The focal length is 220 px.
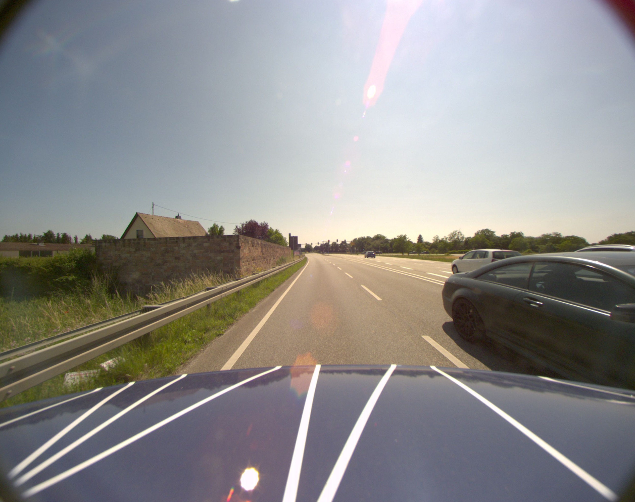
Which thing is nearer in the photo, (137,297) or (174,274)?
(174,274)

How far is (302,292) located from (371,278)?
528 centimetres

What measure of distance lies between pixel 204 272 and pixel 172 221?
3178cm

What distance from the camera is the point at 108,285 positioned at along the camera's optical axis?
11.1 meters

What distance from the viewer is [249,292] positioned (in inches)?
328

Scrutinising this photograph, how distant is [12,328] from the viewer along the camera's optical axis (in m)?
6.98

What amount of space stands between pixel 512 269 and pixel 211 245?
1013cm

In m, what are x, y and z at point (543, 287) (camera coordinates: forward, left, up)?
(3.50, -3.53, -0.54)

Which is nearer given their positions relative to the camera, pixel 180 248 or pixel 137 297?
pixel 180 248

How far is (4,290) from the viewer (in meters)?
13.3

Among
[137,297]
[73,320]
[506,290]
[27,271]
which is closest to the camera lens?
[506,290]

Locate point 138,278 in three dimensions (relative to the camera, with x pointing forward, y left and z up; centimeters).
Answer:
(1126, 909, -124)

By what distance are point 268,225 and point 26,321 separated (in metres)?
30.2

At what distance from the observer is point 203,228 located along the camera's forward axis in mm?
40199

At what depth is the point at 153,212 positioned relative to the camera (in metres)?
33.5

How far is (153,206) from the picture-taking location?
110 feet

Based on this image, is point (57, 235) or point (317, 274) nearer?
point (317, 274)

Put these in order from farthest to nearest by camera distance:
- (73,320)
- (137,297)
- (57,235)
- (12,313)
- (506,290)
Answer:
(57,235) → (137,297) → (12,313) → (73,320) → (506,290)

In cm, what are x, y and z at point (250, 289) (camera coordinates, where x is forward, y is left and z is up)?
(823, 251, -134)

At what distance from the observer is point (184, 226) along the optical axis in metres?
36.5

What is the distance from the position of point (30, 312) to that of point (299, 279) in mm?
11279

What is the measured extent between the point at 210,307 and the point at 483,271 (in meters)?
5.26

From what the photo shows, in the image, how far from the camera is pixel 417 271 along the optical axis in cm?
1572
